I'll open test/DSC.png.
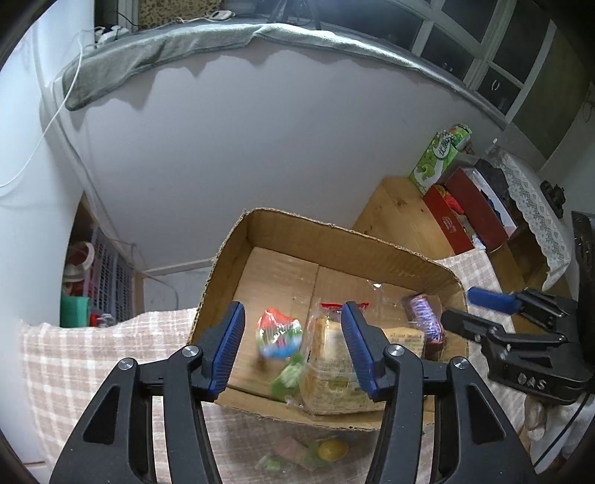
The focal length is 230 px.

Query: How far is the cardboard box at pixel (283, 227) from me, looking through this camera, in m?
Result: approximately 0.226m
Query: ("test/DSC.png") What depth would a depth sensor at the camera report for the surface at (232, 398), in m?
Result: approximately 0.144m
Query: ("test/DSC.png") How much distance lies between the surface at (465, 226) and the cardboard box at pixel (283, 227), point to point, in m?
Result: approximately 0.737m
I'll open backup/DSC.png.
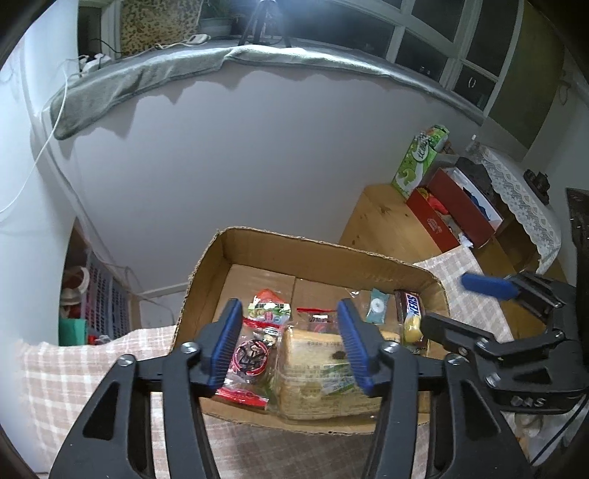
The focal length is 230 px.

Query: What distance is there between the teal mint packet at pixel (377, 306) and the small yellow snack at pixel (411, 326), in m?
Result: approximately 0.050m
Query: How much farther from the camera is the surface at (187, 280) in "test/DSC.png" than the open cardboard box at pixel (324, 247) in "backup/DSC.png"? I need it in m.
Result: 0.693m
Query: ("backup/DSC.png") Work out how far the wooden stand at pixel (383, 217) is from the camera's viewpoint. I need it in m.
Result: approximately 0.749m
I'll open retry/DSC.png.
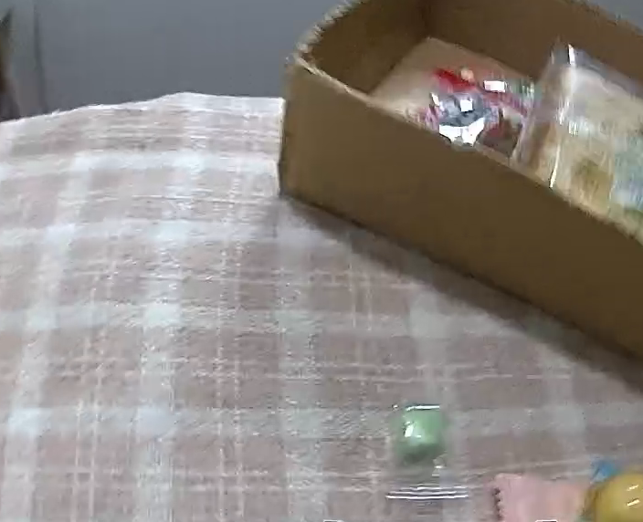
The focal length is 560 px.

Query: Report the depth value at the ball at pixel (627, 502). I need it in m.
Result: approximately 0.150m
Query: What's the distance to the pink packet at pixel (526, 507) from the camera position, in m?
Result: approximately 0.159m
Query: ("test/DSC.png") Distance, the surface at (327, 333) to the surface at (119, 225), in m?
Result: approximately 0.724m
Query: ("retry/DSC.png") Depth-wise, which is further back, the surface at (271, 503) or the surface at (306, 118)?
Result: the surface at (306, 118)
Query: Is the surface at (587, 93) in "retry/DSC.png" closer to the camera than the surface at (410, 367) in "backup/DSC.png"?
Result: no
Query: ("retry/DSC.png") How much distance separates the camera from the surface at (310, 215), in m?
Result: approximately 0.227m
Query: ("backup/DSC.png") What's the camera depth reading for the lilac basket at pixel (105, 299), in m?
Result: approximately 0.547m
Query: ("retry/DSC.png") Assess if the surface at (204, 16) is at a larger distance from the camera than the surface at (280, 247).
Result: yes
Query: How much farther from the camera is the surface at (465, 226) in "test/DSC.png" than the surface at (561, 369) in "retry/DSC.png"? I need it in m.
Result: 0.436m
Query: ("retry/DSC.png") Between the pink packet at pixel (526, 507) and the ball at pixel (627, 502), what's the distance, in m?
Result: approximately 0.035m
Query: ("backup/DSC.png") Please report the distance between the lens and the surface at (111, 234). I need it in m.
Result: approximately 0.528m
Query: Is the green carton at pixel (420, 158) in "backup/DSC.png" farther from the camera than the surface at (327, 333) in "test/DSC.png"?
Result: yes
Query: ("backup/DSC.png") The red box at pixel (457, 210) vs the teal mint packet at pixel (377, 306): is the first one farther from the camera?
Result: yes
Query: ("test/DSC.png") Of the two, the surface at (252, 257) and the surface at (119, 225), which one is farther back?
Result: the surface at (119, 225)
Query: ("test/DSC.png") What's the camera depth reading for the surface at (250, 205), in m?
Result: approximately 0.714m
